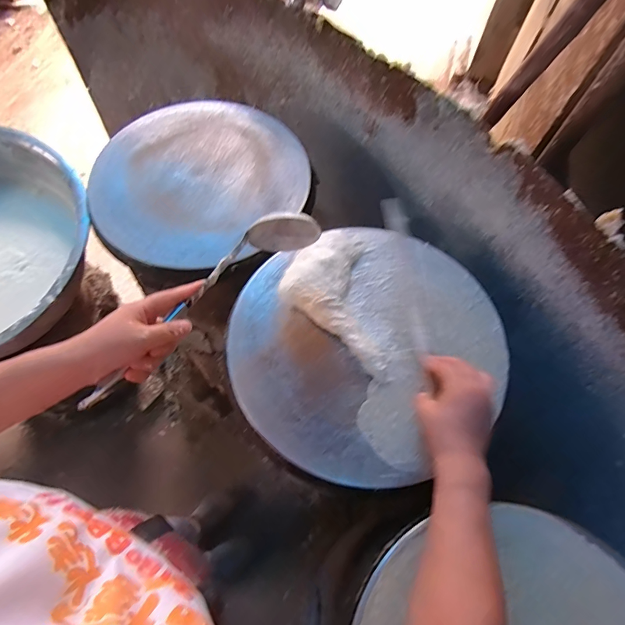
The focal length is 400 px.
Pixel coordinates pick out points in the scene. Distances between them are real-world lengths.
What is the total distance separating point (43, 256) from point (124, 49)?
0.524 metres

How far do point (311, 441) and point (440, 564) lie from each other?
7.68 inches

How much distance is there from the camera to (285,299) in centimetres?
57.7

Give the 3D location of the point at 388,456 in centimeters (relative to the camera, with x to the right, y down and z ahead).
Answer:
(9.0, 17.4, 48.5)

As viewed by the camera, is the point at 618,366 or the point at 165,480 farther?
the point at 165,480

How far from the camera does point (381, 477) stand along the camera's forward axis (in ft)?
1.568

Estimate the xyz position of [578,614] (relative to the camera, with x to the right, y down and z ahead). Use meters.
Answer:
(0.281, 0.320, 0.434)

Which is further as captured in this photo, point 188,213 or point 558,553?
point 188,213

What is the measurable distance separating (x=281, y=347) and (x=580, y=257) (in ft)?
1.346

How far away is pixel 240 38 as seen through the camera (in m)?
0.855

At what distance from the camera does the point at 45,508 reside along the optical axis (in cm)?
28.6

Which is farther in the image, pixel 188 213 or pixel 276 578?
pixel 276 578

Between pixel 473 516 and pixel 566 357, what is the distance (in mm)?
380

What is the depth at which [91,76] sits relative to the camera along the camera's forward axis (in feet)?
3.121

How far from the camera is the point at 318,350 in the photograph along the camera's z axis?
1.768ft

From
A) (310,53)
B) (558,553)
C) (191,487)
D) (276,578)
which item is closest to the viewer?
(558,553)

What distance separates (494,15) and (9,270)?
7.178 ft

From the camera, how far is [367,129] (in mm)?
800

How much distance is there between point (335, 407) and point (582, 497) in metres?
0.474

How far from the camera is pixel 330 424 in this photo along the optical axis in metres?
0.501

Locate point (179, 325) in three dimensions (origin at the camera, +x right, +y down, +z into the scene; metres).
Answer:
(-0.140, 0.014, 0.411)

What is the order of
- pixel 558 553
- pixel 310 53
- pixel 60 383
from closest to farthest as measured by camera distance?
pixel 60 383
pixel 558 553
pixel 310 53

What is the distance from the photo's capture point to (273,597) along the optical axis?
1.125 metres
